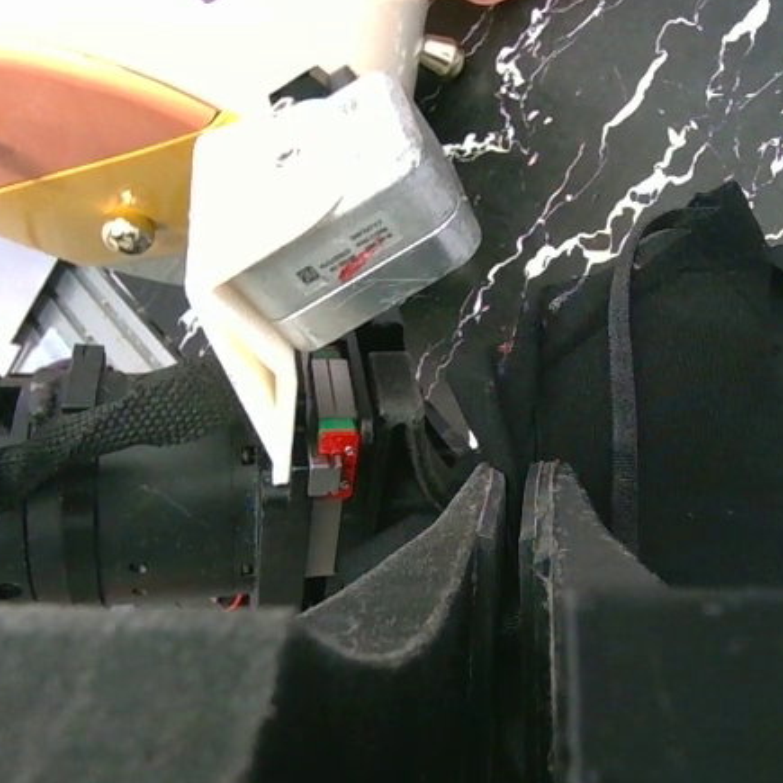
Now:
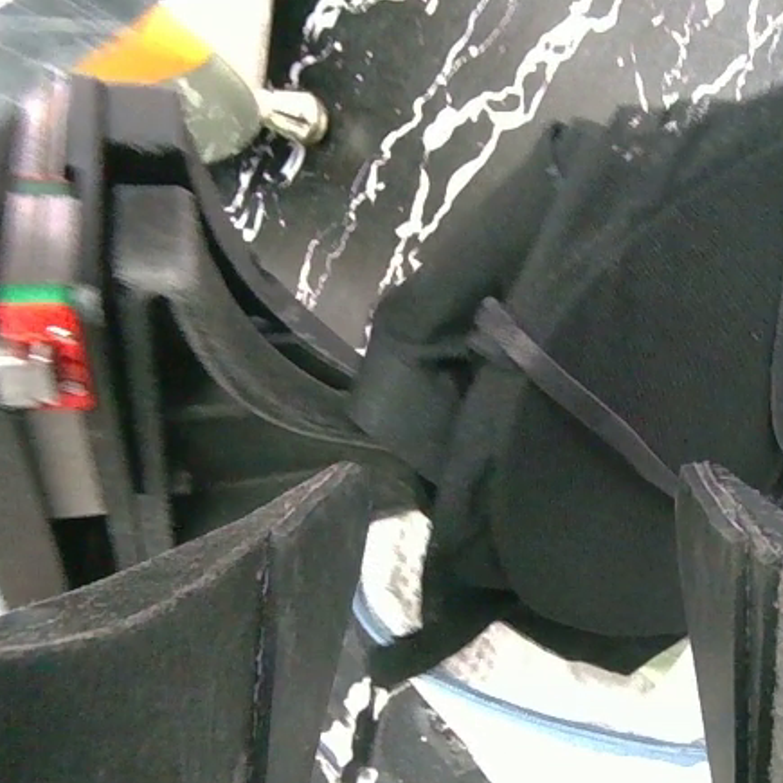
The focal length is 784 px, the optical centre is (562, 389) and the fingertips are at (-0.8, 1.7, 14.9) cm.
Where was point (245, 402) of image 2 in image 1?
[430, 497]
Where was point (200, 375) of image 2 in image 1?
[409, 478]
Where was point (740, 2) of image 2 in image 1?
out of view
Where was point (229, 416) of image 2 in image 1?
[415, 507]
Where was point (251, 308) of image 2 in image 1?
[430, 433]
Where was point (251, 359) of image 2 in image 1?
[436, 466]
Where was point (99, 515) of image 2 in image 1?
[330, 576]
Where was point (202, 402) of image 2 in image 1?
[402, 497]
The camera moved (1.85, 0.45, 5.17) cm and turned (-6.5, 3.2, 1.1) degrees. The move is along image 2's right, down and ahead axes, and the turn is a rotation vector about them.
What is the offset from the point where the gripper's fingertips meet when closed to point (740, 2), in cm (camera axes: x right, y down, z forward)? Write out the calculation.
Match in image 1: out of view, so can't triangulate
Depth by eye ≈ 30.2 cm
Right of the camera ≈ 6.9 cm
Down from the camera ≈ -15.1 cm
Offset = (right, down, depth) − fingertips = (6.9, -15.1, 30.2) − (-0.8, 1.7, 14.9) = (7.7, -16.8, 15.3) cm
If I closed now, would that point be between the fingertips? no
